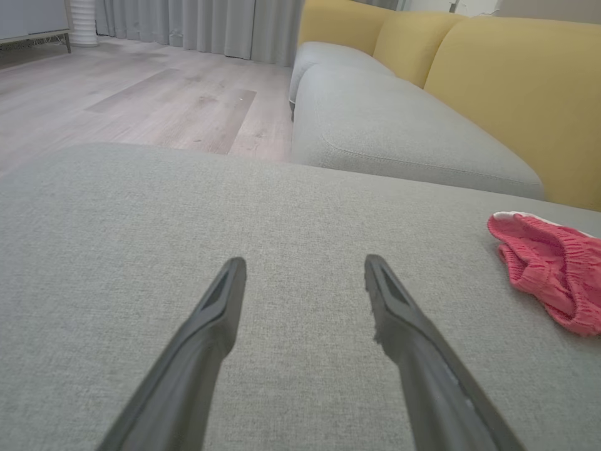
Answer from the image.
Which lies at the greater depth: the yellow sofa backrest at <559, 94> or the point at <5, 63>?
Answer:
point at <5, 63>
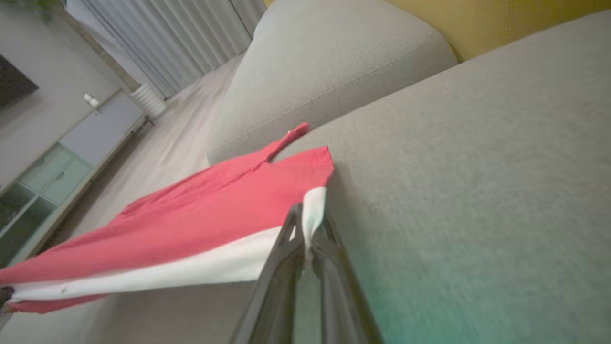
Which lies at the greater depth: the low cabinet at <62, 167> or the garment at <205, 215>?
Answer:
low cabinet
